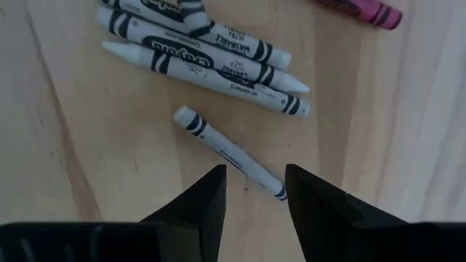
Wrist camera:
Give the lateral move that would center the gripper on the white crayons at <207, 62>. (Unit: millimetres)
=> Left 22 mm.
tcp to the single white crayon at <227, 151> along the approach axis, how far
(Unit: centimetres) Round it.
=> 1 cm.
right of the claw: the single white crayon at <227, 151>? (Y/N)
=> N.
